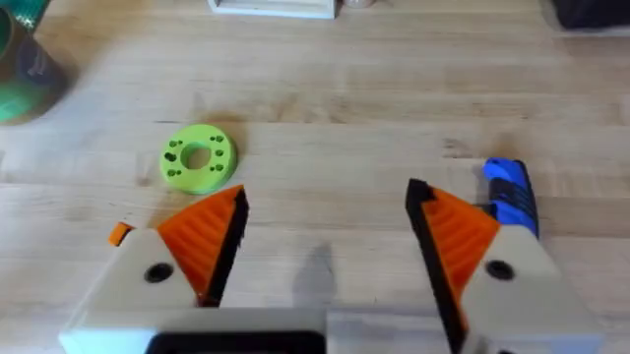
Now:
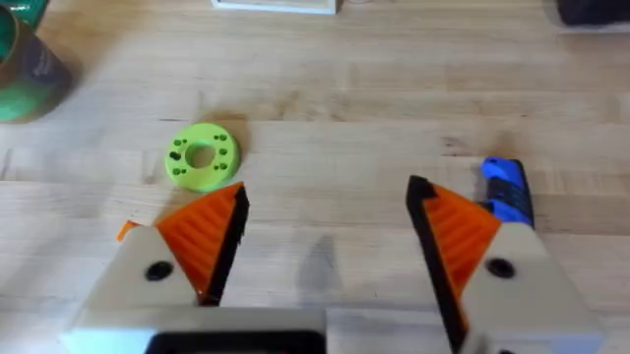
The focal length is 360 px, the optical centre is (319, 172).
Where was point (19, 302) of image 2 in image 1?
[4, 308]
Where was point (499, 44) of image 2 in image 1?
[498, 47]
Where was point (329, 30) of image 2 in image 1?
[327, 34]
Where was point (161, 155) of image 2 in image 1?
[156, 157]
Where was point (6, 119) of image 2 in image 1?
[1, 119]
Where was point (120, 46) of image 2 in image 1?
[117, 49]
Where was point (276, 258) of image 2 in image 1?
[272, 261]
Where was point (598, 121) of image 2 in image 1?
[599, 123]
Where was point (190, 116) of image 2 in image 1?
[186, 118]
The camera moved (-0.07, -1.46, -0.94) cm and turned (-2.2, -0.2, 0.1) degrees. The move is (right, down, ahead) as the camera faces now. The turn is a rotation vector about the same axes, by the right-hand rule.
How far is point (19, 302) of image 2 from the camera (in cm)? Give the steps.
Match in image 1: (4, 308)
Lens distortion: small
With the camera's turn undone = (4, 308) rotated by (2.2, 0.2, -0.1) degrees = (11, 293)
Disparity in y = 293 − 302 = -9 px, too small to triangulate
Depth ≈ 42.1 cm
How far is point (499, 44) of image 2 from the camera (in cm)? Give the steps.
Match in image 1: (498, 47)
Lens distortion: small
With the camera's turn undone = (498, 47) rotated by (2.2, 0.2, -0.1) degrees = (502, 31)
Disparity in y = 31 − 44 = -13 px
Pixels from centre = 31 − 172 = -141 px
Depth = (focal length × move down − pixels from centre × move ahead) ÷ disparity = (360 × (-1.46) − (-141) × (-0.94)) ÷ (-13) = (-525.6 − 132.54) ÷ (-13) = -658.14 ÷ (-13) = 50.6 cm
